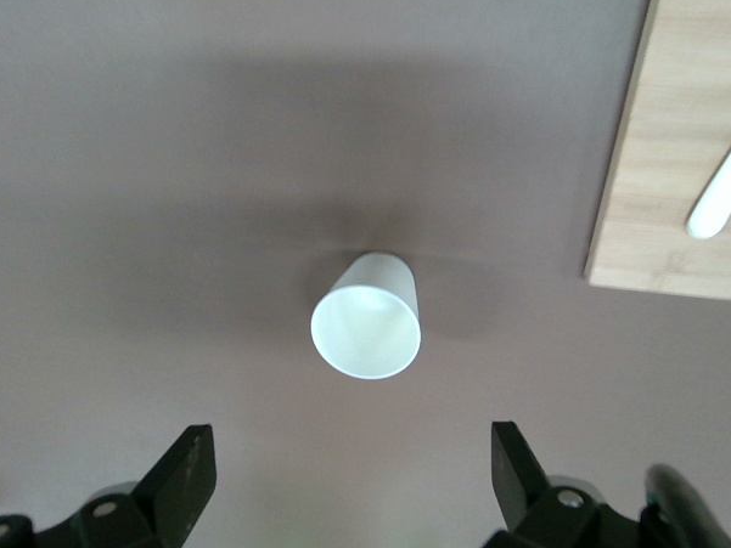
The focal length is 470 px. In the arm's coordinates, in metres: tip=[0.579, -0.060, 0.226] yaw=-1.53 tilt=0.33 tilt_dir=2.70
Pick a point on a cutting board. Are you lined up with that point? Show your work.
Cutting board: at (692, 99)
Spot straight below the gripper: (411, 220)
Offset right in the picture ≈ 0.181 m
Offset up in the picture ≈ 0.094 m
Picture right, in the arm's axes = (cos(yaw), sin(yaw)) = (cos(-1.53), sin(-1.53)) = (0.041, -0.999)
Picture up, in the arm's axes = (-sin(yaw), cos(yaw)) = (0.999, 0.041)
Move = offset right × picture right + offset up × picture up = 0.181 × (0.041, -0.999) + 0.094 × (0.999, 0.041) = (0.101, -0.177) m
New position = tip + move = (0.579, -0.060) + (0.101, -0.177) = (0.680, -0.237) m
Length of the move = √(0.101² + (-0.177)²) = 0.204 m
Lined up (within 0.02 m)? 0.204 ≥ 0.02, so no
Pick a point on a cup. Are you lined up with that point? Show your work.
Cup: at (363, 352)
Spot straight below the gripper: (411, 220)
Offset right in the picture ≈ -0.032 m
Offset up in the picture ≈ -0.091 m
Picture right, in the arm's axes = (cos(yaw), sin(yaw)) = (cos(-1.53), sin(-1.53)) = (0.041, -0.999)
Picture up, in the arm's axes = (-sin(yaw), cos(yaw)) = (0.999, 0.041)
Move = offset right × picture right + offset up × picture up = -0.032 × (0.041, -0.999) + (-0.091) × (0.999, 0.041) = (-0.092, 0.028) m
New position = tip + move = (0.579, -0.060) + (-0.092, 0.028) = (0.487, -0.032) m
Length of the move = √((-0.092)² + 0.028²) = 0.096 m
Lined up (within 0.02 m)? 0.096 ≥ 0.02, so no
